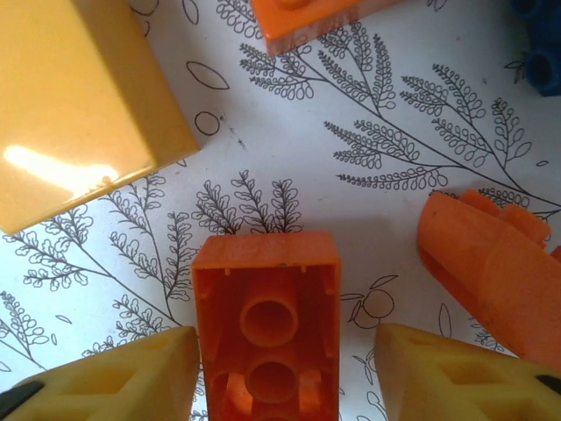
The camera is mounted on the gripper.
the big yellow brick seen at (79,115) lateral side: Left.
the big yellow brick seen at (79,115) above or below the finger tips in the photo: Above.
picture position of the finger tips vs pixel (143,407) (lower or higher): Higher.
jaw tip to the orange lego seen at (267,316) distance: 0.015m.
